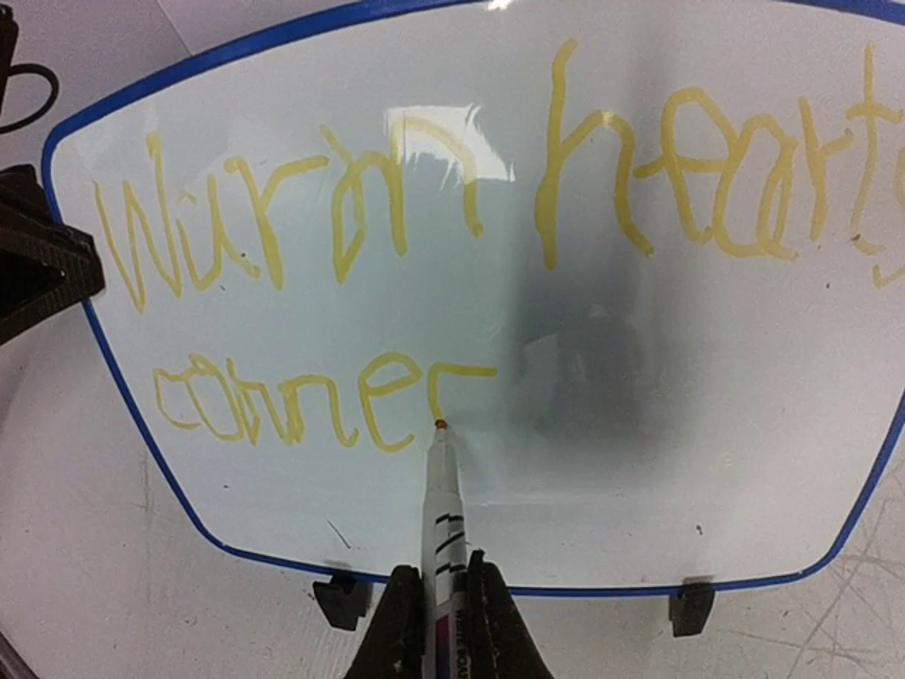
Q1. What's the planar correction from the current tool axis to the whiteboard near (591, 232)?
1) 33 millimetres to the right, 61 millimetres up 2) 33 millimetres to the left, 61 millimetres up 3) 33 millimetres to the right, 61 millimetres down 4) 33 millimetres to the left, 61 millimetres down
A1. 1) 33 millimetres to the right, 61 millimetres up

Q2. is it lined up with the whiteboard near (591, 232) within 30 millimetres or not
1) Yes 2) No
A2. 2) No

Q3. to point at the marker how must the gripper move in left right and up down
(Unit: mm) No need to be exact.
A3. 2 millimetres to the left, 8 millimetres up

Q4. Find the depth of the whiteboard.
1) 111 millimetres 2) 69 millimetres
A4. 1) 111 millimetres

